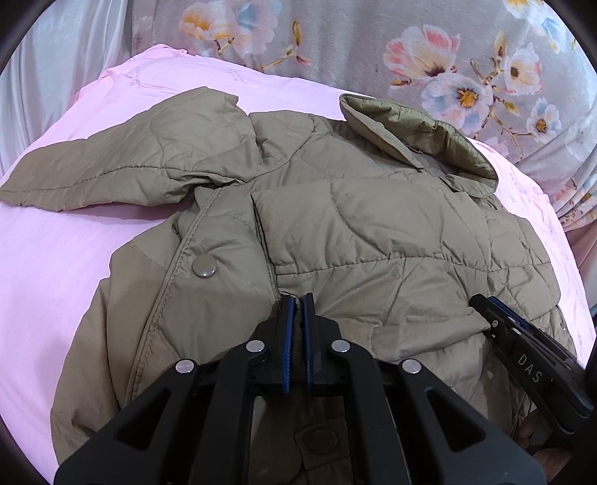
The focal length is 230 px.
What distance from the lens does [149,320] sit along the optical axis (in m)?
0.092

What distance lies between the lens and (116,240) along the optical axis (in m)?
0.132

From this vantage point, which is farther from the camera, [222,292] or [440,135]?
[440,135]

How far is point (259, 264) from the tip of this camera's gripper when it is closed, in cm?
3.2

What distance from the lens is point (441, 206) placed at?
16.6 cm

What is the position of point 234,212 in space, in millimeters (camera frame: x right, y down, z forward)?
(-40, -19, 139)

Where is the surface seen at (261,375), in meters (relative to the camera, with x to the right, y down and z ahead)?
(-0.012, 0.043, 0.065)

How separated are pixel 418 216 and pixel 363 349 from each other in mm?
114

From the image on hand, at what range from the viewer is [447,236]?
14.9 centimetres

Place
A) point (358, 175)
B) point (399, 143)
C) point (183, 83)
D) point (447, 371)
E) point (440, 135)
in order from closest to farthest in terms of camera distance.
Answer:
point (447, 371) < point (358, 175) < point (399, 143) < point (440, 135) < point (183, 83)

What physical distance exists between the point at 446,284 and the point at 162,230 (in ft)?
0.609

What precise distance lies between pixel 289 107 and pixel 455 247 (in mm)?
349

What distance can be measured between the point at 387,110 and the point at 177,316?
326 millimetres

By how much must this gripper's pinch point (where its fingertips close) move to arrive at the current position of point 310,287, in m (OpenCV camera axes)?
(0.007, -0.011, -0.010)

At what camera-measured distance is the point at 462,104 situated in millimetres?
418

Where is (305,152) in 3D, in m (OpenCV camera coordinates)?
(0.007, -0.086, 0.209)

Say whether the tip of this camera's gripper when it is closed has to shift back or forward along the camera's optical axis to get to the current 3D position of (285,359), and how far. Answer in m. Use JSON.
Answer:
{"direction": "back", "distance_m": 0.060}

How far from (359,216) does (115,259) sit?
0.151 m

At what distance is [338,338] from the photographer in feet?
0.271

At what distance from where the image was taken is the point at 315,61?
1.422ft

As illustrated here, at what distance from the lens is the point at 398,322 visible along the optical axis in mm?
108

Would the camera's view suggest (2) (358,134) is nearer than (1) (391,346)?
No

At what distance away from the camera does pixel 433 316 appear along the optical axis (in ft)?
0.373

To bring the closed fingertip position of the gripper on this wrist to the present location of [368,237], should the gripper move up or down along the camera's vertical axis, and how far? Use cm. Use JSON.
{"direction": "up", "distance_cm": 3.8}

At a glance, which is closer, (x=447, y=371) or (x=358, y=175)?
(x=447, y=371)

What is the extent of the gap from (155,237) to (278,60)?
22.08 inches

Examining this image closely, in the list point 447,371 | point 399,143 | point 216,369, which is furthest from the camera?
point 399,143
